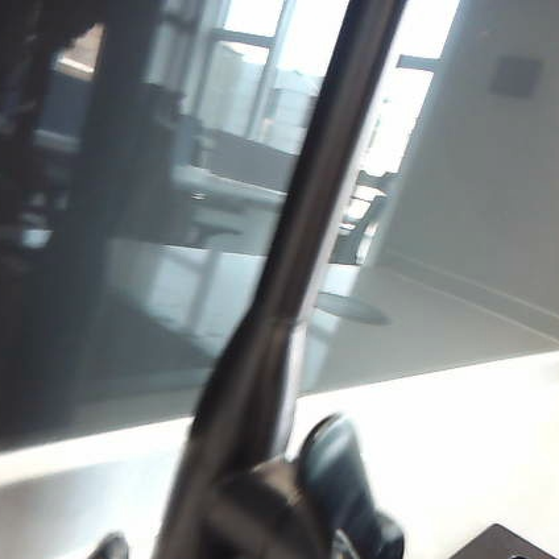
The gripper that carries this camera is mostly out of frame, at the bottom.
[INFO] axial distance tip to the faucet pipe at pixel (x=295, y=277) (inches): 5
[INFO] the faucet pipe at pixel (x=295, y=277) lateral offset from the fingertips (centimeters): 1 right
